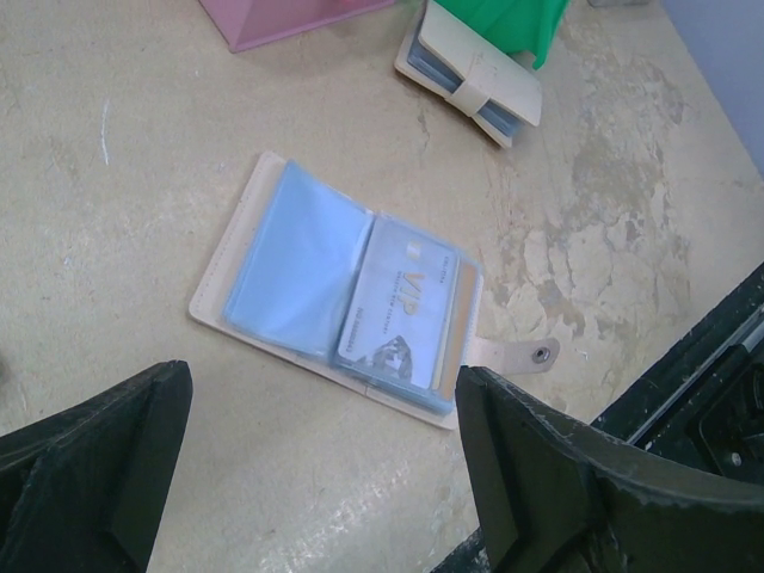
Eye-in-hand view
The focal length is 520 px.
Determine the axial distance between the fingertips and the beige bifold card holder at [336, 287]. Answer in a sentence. The remaining forward travel before the fingers are even with the beige bifold card holder at [336, 287] is 103 millimetres.
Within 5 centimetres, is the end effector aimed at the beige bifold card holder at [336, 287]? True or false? false
